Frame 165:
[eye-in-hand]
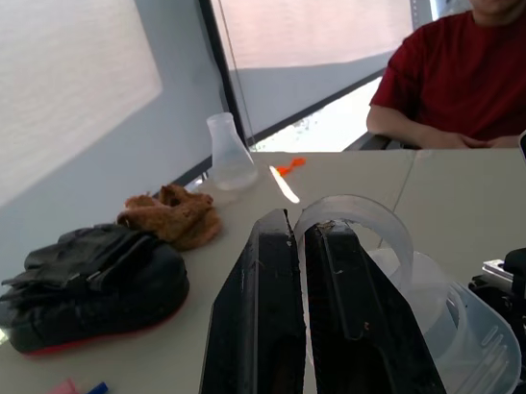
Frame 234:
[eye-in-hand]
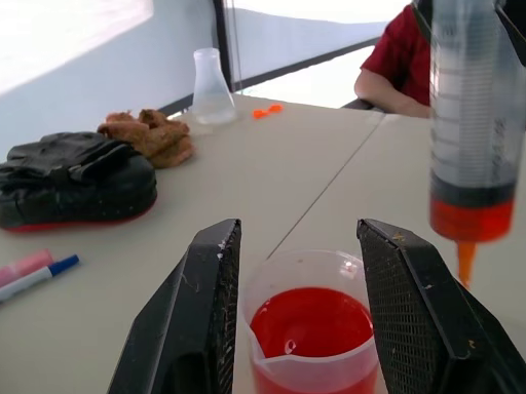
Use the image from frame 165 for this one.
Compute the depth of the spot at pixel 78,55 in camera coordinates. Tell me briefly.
About 0.769m from the camera.
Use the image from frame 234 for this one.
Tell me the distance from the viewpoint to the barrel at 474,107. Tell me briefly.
Depth: 0.166m.
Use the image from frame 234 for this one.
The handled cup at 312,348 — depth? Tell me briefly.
Depth: 0.278m.
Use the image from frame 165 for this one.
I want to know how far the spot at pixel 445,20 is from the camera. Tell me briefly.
I'd estimate 1.063m.
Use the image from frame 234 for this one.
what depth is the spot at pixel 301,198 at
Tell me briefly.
0.540m.
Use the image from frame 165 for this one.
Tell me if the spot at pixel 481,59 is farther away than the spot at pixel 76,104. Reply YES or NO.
YES
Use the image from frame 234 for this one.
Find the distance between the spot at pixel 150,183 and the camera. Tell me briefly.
That's 0.551m.
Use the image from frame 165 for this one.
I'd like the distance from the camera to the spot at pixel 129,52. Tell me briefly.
Its depth is about 0.862m.
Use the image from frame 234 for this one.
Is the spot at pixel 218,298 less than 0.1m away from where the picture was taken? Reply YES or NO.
YES
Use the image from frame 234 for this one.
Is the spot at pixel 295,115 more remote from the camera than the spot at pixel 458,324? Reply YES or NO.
YES
